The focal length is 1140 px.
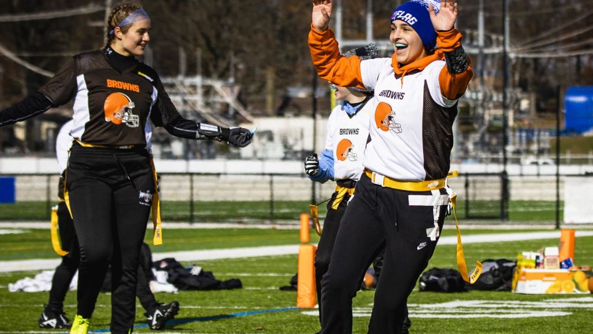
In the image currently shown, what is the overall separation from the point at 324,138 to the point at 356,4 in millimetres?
30013

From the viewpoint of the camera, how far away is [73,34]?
72.1m

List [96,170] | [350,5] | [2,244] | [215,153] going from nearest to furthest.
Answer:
[96,170] < [2,244] < [215,153] < [350,5]

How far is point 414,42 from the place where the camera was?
5.87m

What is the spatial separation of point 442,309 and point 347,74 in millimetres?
5715

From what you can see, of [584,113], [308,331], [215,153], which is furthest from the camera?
[584,113]

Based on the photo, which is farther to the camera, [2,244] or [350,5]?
[350,5]

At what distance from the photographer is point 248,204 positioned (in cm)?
3918

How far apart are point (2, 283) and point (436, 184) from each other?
10.0 meters

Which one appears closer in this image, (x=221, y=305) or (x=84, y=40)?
(x=221, y=305)

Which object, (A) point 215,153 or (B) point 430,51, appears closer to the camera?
(B) point 430,51

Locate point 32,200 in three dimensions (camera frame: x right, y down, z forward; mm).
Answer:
(-9732, 1227, 42370)

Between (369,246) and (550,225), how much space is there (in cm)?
2388

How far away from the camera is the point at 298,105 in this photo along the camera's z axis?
73136 mm

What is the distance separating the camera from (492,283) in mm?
13375

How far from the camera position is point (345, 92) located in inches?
307

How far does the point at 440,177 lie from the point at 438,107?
37cm

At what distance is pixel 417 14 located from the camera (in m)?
5.88

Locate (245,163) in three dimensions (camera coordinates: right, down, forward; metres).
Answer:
(-2.05, -0.16, 45.58)

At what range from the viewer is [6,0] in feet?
234

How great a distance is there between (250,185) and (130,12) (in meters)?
34.0

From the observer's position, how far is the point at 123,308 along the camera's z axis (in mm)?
7695

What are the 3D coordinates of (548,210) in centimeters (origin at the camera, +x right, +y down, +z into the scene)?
(815, 139, 3677)
